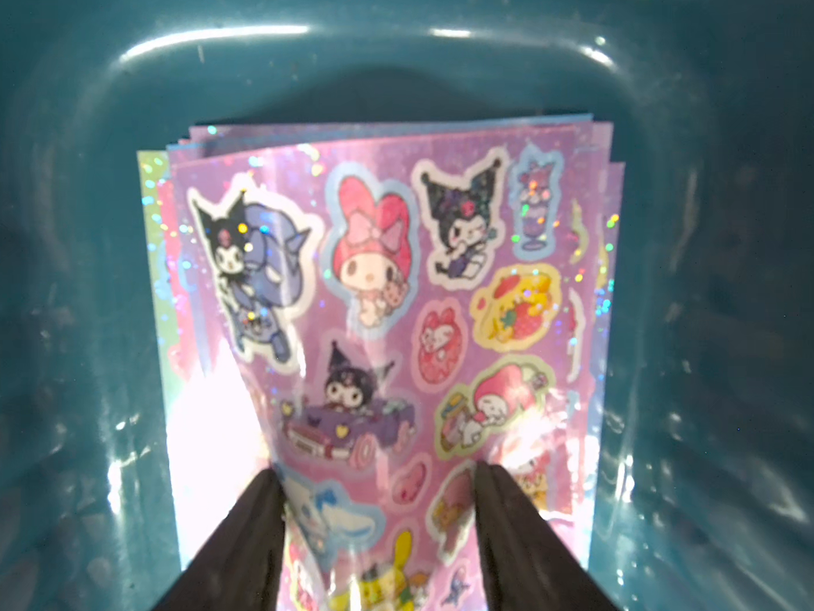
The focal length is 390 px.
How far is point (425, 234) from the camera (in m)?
0.072
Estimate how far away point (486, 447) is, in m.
0.086
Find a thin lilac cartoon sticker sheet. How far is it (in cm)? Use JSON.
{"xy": [391, 268], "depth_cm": 7.2}
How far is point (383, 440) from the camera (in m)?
0.078
